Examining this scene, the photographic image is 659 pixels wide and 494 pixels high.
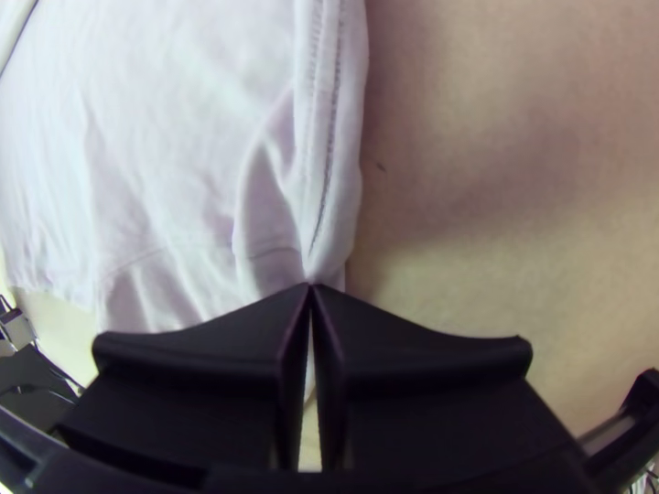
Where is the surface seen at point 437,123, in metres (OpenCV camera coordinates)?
(0.038, -0.042, 0.098)

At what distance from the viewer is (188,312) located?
0.165 metres

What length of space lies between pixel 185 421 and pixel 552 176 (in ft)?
0.414

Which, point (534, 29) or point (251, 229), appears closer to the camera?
point (534, 29)

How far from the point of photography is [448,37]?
0.084m

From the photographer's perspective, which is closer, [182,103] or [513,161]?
[513,161]

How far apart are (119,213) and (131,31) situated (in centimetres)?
10.7

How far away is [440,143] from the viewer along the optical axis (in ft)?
0.331

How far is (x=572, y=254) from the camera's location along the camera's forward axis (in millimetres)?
101

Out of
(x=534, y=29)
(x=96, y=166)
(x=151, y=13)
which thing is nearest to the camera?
(x=534, y=29)

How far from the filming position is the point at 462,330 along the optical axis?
0.421ft

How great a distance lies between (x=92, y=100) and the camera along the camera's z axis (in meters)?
0.132

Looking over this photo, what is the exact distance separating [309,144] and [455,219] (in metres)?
0.060

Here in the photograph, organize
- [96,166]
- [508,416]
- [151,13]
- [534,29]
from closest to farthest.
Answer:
[508,416] < [534,29] < [151,13] < [96,166]

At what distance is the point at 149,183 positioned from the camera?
144mm

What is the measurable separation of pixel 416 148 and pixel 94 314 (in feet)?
0.927

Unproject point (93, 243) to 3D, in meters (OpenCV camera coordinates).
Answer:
(-0.162, 0.003, 0.174)

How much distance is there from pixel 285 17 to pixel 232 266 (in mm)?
110

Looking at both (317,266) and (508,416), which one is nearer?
(508,416)

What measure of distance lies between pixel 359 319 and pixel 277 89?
87 mm

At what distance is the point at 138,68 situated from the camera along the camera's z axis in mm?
117

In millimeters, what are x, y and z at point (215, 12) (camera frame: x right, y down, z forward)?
(-47, -97, 98)

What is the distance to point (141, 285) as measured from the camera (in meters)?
0.168
